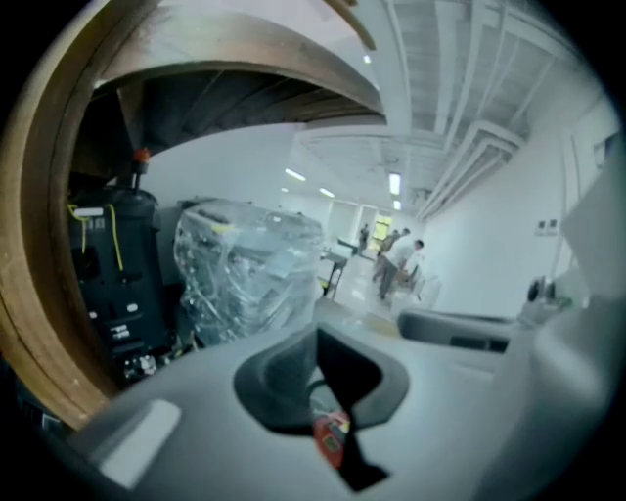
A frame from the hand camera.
<question>Between point (397, 140) and point (345, 215), how much farther out is the latter in meters?</question>
<answer>3.27 meters</answer>
<question>Looking at this photo, would you say point (214, 176) is nearer to the camera than point (429, 194)? Yes or no?</question>
<answer>Yes</answer>
<question>If you measured from the camera, would point (291, 116) or point (421, 293) be closer?</question>
<answer>Point (291, 116)</answer>
<question>Work out how far point (356, 312) is from the camera's viewpoint. Measure in meters.</question>
<answer>1.93 meters</answer>
<question>What is the distance between point (345, 215) and point (291, 116), measured point to point in meters?</question>
<answer>3.68 meters</answer>
